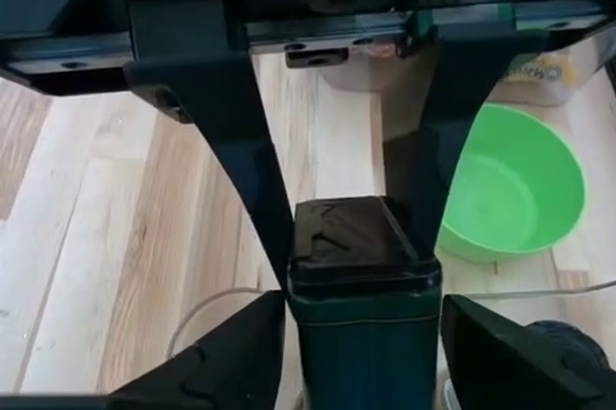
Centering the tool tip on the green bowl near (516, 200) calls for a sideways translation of 13.5 cm to the right.
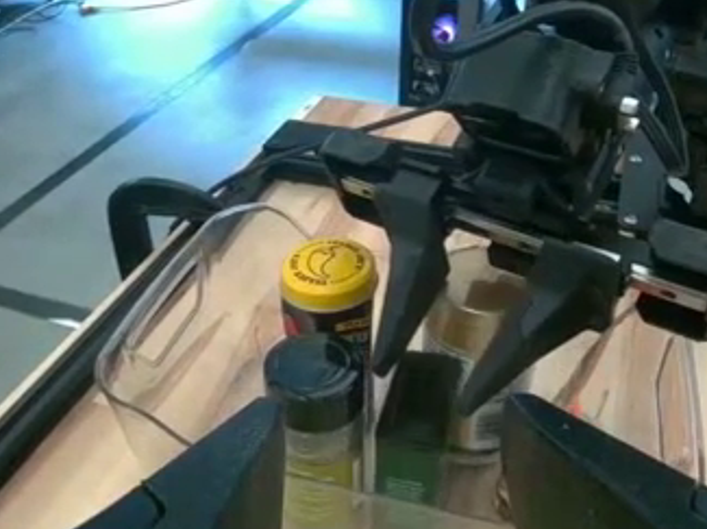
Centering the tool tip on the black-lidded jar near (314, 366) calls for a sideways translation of 2.2 cm to the left.
